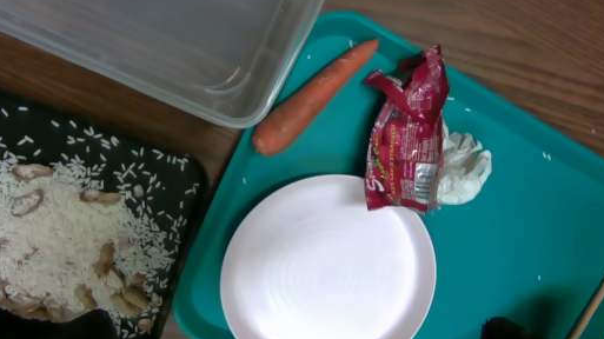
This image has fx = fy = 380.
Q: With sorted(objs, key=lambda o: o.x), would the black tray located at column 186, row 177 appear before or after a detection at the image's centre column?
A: before
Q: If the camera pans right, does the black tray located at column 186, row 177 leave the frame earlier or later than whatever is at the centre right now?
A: earlier
